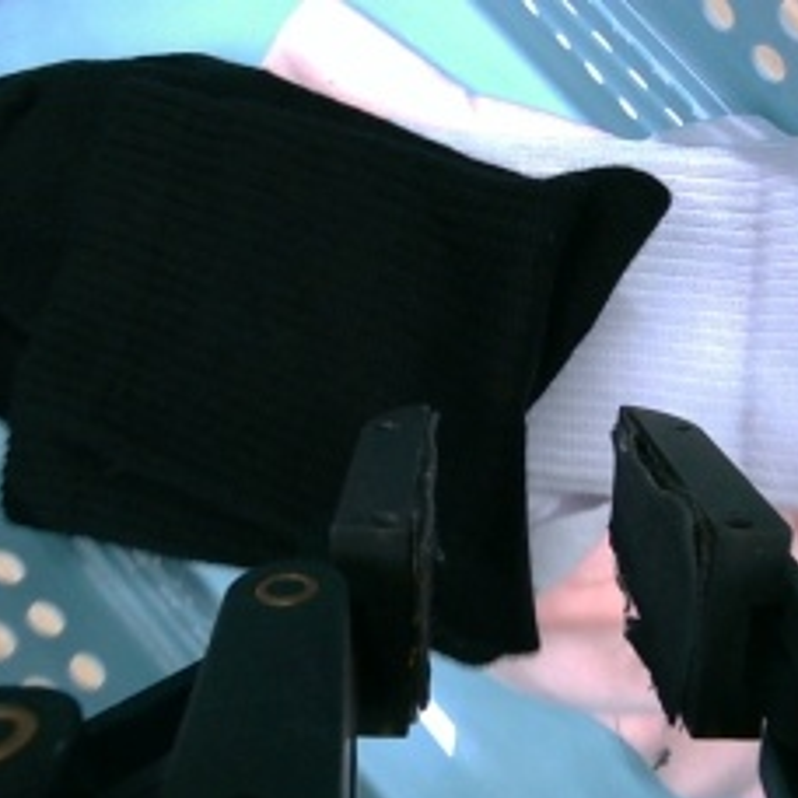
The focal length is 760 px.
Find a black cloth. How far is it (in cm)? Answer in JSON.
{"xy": [229, 271], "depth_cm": 14.3}
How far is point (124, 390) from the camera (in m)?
0.145
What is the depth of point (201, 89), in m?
0.151
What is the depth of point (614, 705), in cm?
16.3
